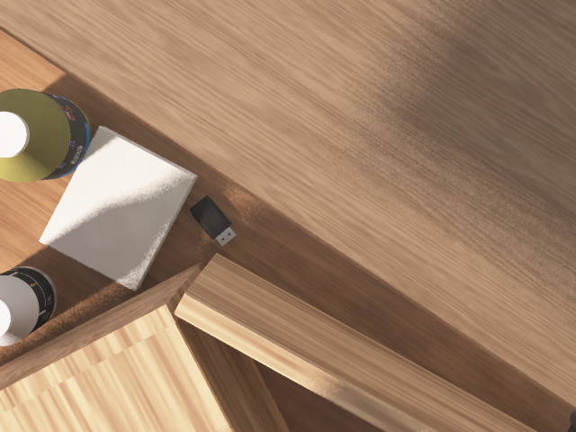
If I'm looking through this camera, how far away is the box at (118, 208)?

4.0 feet.

From this vantage point, how far off is the plug at (212, 220)?

4.1 feet.

Does the box at (118, 208) have a width larger than 0.41 feet?

No.

